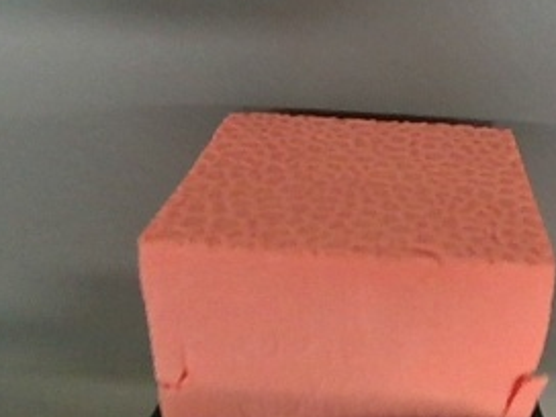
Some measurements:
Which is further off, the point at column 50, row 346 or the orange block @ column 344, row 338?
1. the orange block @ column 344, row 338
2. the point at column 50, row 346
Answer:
2
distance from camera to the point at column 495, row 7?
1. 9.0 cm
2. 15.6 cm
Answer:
2
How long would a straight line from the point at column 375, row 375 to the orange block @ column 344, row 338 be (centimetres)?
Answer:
0.8 cm
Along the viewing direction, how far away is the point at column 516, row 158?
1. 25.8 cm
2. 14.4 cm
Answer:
2
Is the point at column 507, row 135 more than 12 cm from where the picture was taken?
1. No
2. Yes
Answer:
2
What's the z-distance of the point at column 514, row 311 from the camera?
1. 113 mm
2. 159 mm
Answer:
1
